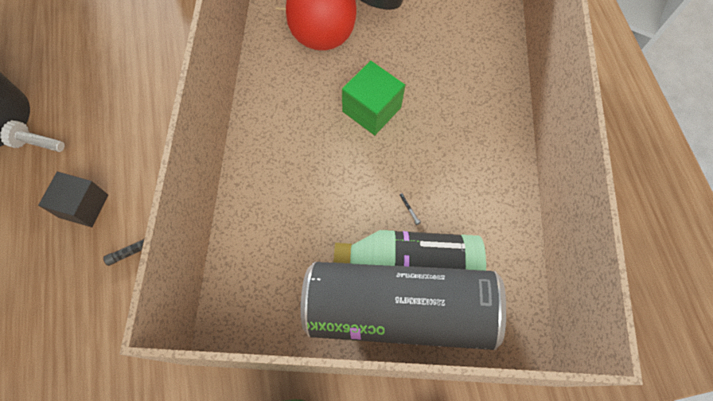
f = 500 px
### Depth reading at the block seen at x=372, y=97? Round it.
about 44 centimeters

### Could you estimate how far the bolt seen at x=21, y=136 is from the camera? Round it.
about 45 centimeters

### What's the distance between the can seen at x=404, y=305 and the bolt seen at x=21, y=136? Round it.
about 38 centimeters

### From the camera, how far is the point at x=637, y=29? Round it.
about 130 centimeters

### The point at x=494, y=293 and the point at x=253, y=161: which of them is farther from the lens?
the point at x=253, y=161

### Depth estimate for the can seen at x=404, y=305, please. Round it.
about 32 centimeters

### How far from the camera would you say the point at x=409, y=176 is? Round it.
about 46 centimeters

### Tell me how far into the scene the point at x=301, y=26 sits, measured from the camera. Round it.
about 45 centimeters

